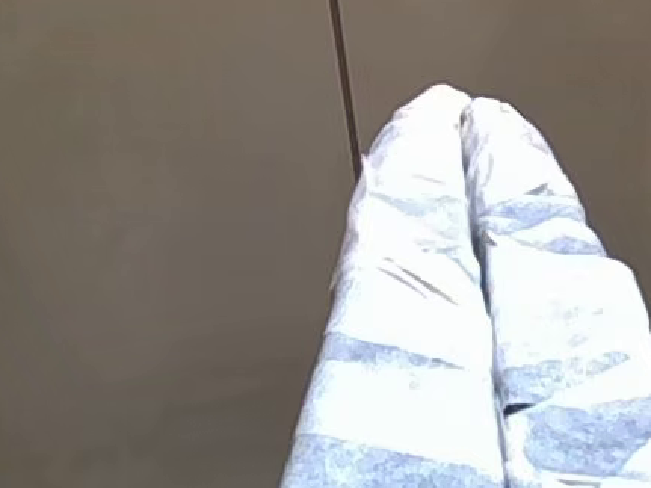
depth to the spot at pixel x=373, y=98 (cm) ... 59.7
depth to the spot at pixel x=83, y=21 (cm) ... 54.5
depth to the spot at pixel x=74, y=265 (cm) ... 67.3
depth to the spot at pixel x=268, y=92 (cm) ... 58.9
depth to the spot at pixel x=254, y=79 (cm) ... 58.2
